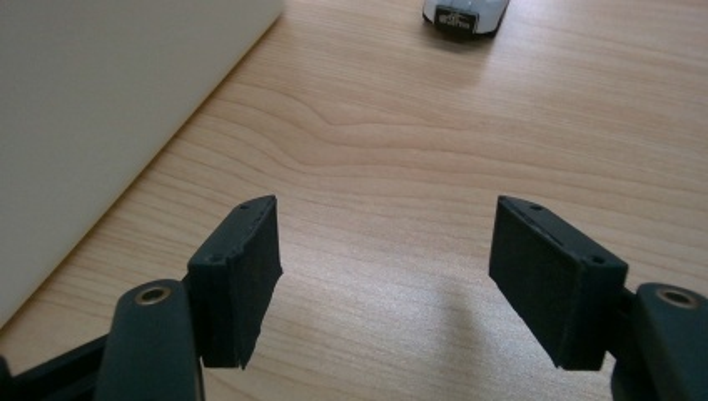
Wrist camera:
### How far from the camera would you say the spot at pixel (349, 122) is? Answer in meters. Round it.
0.17 m

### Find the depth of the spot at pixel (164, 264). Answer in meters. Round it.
0.13 m

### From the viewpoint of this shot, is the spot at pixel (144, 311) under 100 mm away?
yes

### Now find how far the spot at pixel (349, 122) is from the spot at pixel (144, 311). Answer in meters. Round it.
0.12 m

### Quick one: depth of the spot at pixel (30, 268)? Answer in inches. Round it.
5 in

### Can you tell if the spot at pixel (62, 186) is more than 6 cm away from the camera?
yes

